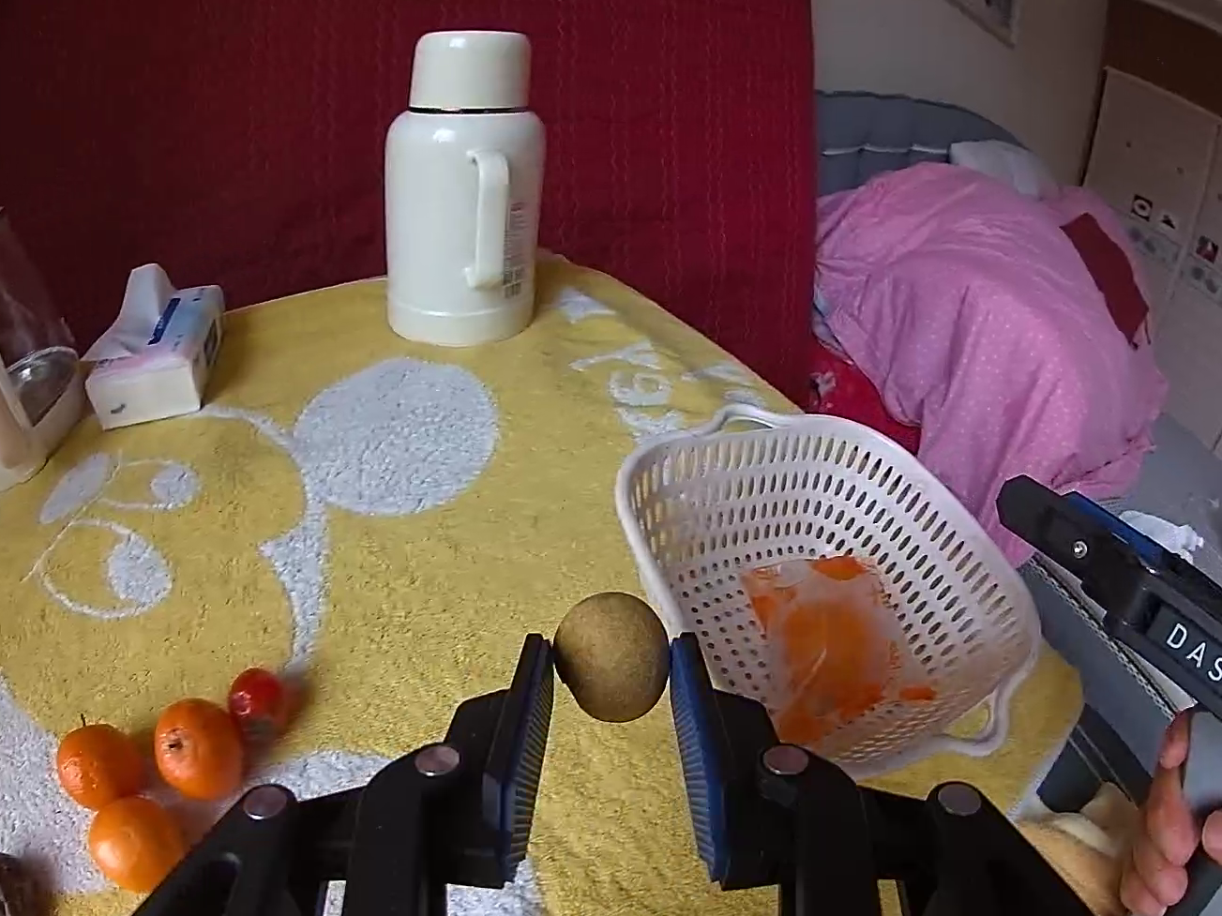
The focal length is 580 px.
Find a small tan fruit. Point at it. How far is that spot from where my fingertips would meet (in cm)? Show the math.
Where the fingertips would meet: pixel (608, 653), depth ≈ 13.1 cm
Small tan fruit: pixel (613, 639), depth ≈ 11.8 cm
Forward = object depth − fingertip depth = 11.8 − 13.1 = -1.3 cm
Right of the fingertips ≈ 0.1 cm
Down from the fingertips ≈ -0.6 cm
Straight-line distance = √(forward² + right² + down²) = √((-1.3)² + 0.1² + (-0.6)²) = 1.4 cm
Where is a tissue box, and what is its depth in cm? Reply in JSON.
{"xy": [155, 382], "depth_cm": 30.0}
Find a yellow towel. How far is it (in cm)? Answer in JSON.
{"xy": [369, 513], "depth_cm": 28.7}
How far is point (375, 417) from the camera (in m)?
0.34
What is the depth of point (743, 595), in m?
0.27
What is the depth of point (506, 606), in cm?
25.8
